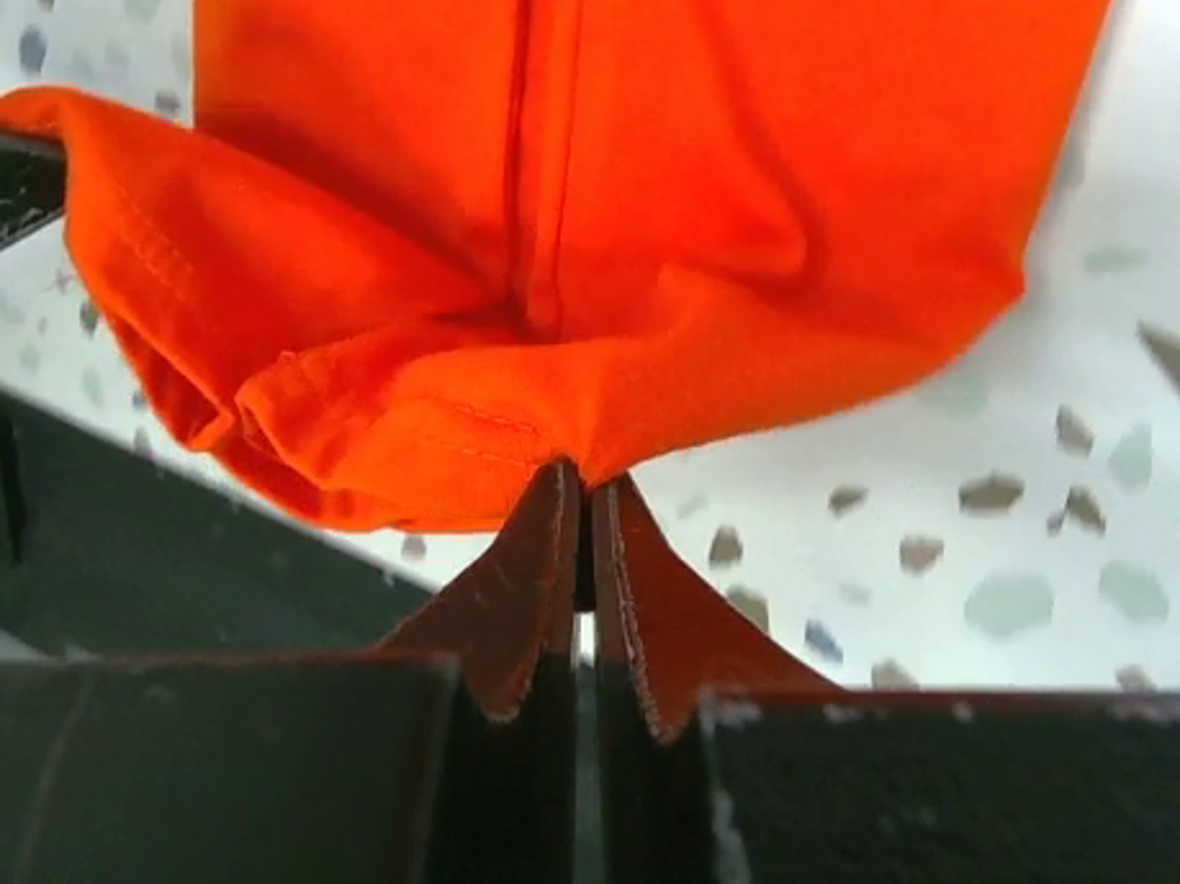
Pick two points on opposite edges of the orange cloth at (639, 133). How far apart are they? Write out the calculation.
True size ≈ 20.9 cm
Edges: (60, 133), (1063, 133)
Size in the image = 1063 − 60 = 1003 px
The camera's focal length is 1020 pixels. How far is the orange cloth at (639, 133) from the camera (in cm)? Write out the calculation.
Distance = focal length × true size / size in the image = 1020 × 20.9 / 1003 = 21.3 cm
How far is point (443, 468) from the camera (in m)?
0.186
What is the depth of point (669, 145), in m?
0.220
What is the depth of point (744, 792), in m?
0.031
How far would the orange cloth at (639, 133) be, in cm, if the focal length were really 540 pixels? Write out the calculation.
Distance = focal length × true size / size in the image = 540 × 20.9 / 1003 = 11.3 cm
